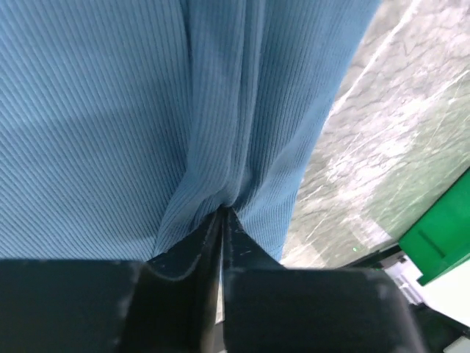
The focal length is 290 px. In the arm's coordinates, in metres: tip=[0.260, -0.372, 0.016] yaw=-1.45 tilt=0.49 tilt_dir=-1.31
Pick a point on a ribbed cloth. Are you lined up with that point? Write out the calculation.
Ribbed cloth: pixel (152, 113)
Going straight down, the gripper lands at: (219, 207)
Error right in the picture ≈ -0.022 m
Error up in the picture ≈ 0.065 m
Picture right, in the arm's axes = (cos(yaw), sin(yaw)) = (cos(-1.45), sin(-1.45)) = (0.121, -0.993)
Picture up, in the arm's axes = (-sin(yaw), cos(yaw)) = (0.993, 0.121)
Move = error right * picture right + error up * picture up = -0.022 * (0.121, -0.993) + 0.065 * (0.993, 0.121) = (0.062, 0.030) m
New position = tip + move = (0.260, -0.372) + (0.062, 0.030) = (0.322, -0.342) m
Distance to move = sqrt(0.062^2 + 0.030^2) = 0.069 m
Lined up (within 0.02 m)? 0.069 >= 0.02, so no
